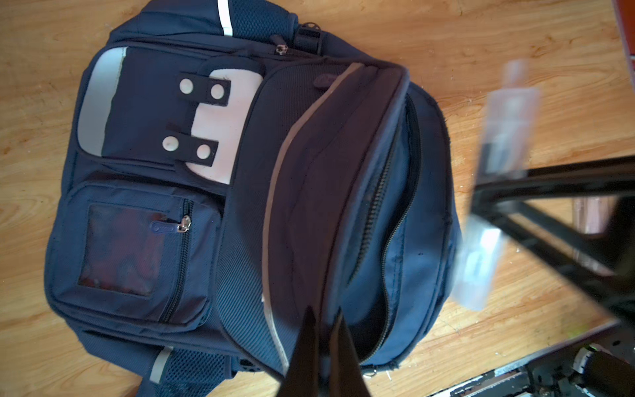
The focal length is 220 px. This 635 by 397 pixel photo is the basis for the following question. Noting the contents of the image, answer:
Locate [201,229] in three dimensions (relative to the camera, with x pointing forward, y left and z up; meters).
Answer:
(0.225, 0.122, -0.035)

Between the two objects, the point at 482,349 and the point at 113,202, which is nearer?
the point at 113,202

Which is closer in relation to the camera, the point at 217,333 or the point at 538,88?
the point at 217,333

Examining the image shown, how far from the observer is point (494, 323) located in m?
0.34

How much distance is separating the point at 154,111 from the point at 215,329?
0.23 m

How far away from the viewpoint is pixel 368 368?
0.20 meters

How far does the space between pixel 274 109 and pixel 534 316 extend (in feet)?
1.55

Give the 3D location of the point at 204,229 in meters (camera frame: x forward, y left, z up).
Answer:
(0.224, 0.119, -0.036)

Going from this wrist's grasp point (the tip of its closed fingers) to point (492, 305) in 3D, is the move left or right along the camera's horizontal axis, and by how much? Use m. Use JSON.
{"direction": "right", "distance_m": 0.260}

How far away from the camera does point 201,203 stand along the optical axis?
0.22 m

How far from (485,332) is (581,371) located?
0.16 metres

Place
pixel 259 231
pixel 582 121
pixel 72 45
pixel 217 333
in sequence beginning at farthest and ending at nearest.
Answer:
pixel 582 121, pixel 72 45, pixel 217 333, pixel 259 231

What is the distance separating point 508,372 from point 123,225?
0.55 metres

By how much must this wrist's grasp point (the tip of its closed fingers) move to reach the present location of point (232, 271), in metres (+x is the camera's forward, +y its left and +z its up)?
(0.079, 0.069, -0.007)

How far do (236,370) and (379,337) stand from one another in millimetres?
207

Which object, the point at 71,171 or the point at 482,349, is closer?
the point at 71,171

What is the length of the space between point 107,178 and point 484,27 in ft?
1.81

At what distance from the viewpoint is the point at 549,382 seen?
1.106 feet

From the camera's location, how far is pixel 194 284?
0.23 m

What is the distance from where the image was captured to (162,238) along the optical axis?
8.96 inches

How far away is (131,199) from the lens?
0.749 ft

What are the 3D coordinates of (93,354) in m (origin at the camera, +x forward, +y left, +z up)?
(0.242, 0.248, -0.166)

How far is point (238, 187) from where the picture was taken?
0.19 metres

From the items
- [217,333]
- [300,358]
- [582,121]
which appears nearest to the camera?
[300,358]

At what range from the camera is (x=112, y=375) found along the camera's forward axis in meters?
0.27

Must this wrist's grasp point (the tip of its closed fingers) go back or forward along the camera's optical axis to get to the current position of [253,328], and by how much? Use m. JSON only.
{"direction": "forward", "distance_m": 0.064}

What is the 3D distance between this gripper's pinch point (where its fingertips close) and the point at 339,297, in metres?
0.02
